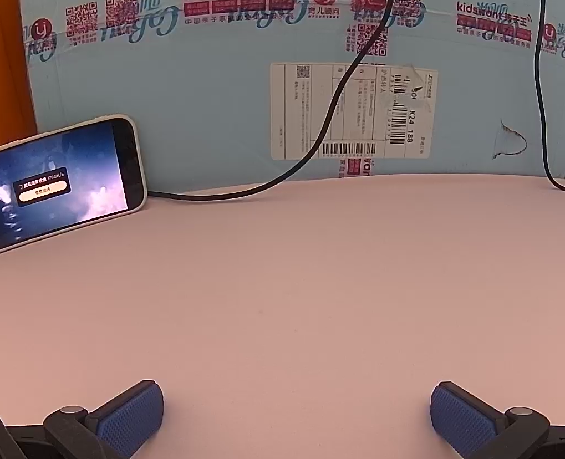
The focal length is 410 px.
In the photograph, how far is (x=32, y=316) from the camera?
0.190 metres

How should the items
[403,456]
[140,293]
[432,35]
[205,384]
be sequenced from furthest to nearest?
[432,35]
[140,293]
[205,384]
[403,456]

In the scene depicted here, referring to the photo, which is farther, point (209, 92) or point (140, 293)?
point (209, 92)

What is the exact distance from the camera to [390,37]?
10.69 inches

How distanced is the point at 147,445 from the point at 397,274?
0.148m

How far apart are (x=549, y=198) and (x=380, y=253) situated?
0.196 metres

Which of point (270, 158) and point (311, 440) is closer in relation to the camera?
point (311, 440)

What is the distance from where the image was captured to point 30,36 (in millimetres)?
229

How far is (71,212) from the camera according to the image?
26.8 centimetres

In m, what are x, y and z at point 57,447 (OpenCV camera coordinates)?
(-0.050, 0.046, 0.071)

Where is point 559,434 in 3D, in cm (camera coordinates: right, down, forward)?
(6.6, 4.6, 7.3)

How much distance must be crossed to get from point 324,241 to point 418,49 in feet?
0.545

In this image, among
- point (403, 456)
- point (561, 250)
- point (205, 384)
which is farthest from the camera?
point (561, 250)

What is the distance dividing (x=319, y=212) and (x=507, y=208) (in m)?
0.147

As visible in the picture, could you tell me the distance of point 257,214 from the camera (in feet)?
0.901

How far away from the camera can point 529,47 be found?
0.277 m

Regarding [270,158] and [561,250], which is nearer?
[561,250]

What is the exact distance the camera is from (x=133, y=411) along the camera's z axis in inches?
4.45

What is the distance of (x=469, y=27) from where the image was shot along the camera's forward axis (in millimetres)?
270

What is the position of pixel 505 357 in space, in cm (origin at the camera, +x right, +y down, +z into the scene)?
(9.8, 5.4, 15.7)

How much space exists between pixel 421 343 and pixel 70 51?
0.281 m

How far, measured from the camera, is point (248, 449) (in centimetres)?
12.6

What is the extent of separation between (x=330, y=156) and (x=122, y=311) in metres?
0.192
